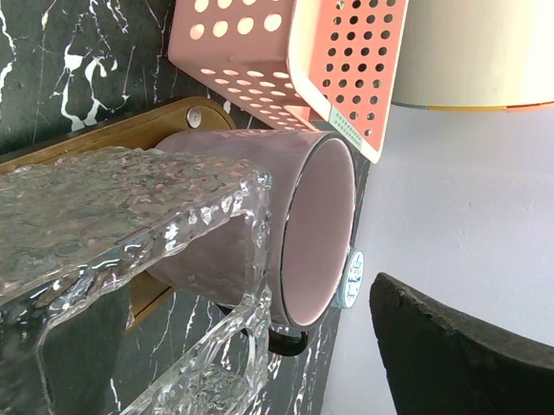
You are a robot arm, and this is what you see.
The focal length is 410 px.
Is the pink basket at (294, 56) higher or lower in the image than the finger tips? The pink basket at (294, 56) is higher in the image.
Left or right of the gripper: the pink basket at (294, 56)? Right for the pink basket at (294, 56).
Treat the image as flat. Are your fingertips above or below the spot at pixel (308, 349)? In the image, the fingertips are above the spot at pixel (308, 349).
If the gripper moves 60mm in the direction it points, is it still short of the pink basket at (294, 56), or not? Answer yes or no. Yes.
